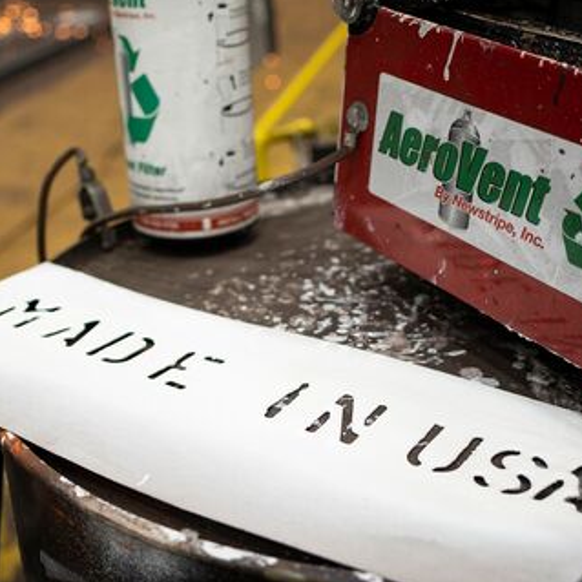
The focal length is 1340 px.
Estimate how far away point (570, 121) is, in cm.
81.6
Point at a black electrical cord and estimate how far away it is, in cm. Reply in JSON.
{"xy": [117, 218], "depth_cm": 110.4}
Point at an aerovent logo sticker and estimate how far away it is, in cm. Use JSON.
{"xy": [519, 196], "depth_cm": 86.0}
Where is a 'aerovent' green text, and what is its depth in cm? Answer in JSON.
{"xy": [466, 168], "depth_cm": 89.5}
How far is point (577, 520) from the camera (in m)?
0.768
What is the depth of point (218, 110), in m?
1.075
